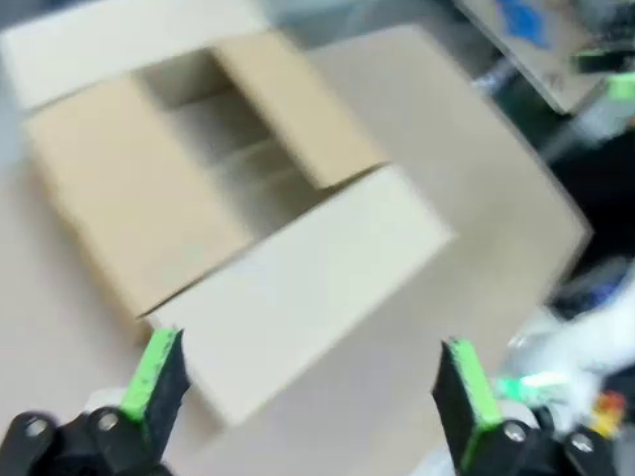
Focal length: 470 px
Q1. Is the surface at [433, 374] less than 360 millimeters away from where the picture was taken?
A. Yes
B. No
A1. B

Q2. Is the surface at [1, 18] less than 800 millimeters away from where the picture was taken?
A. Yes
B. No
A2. B

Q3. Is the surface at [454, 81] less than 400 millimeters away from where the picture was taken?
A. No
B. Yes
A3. A

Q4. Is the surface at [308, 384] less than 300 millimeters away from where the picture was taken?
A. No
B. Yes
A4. A

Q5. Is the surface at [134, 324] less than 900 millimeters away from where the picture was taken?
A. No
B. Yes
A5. B

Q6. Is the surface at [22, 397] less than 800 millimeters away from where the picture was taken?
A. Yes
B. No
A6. A

